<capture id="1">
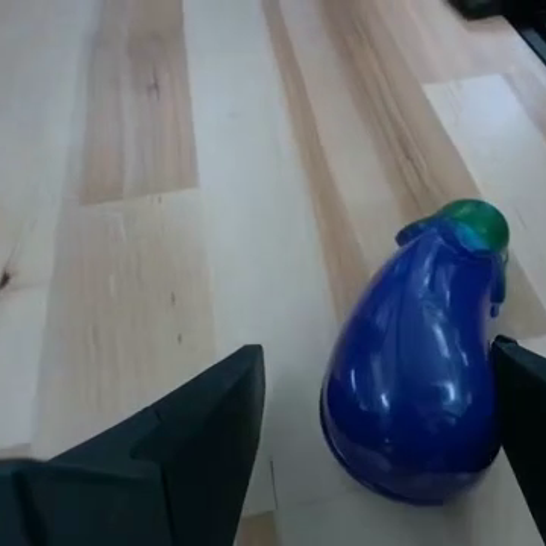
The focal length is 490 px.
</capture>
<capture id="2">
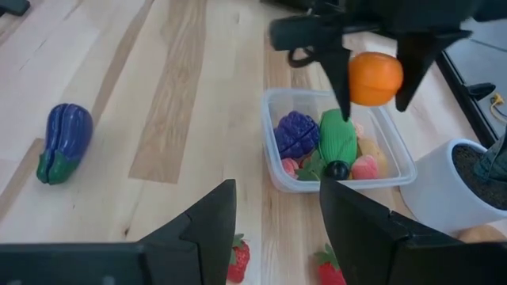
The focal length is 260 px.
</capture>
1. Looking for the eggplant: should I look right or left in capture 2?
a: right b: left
b: left
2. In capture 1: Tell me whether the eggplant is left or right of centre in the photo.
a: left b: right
b: right
